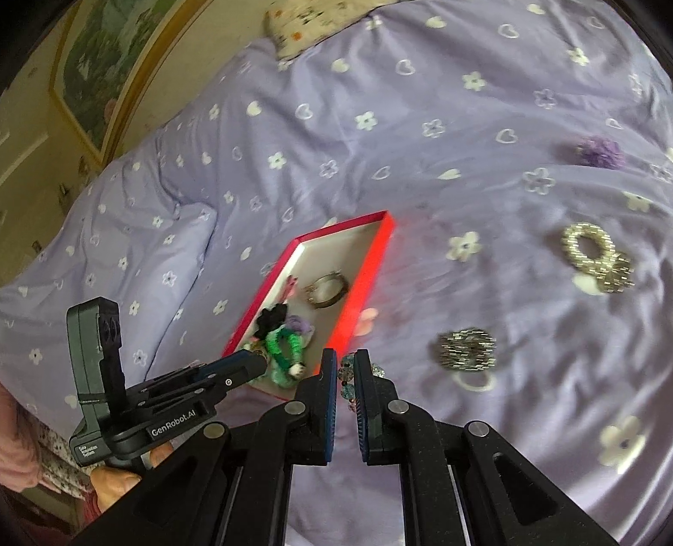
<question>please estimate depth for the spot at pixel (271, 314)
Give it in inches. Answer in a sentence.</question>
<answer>Relative to the camera, the spot at pixel (271, 314) sits at a depth of 15.2 in.</answer>
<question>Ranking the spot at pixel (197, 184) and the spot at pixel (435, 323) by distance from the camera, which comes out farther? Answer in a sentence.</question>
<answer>Of the spot at pixel (197, 184) and the spot at pixel (435, 323), the more distant from the viewpoint is the spot at pixel (197, 184).</answer>
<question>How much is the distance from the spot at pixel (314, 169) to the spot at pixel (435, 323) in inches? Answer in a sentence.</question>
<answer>distance from the spot at pixel (314, 169) to the spot at pixel (435, 323) is roughly 18.3 in</answer>
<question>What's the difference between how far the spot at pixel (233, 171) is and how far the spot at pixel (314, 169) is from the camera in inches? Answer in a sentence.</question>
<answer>From the viewpoint, the spot at pixel (233, 171) is farther than the spot at pixel (314, 169) by approximately 3.7 in.</answer>
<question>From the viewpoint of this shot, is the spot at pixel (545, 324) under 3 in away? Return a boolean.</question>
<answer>False</answer>
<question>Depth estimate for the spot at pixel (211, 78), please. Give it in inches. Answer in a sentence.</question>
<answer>The spot at pixel (211, 78) has a depth from the camera of 26.9 in.</answer>
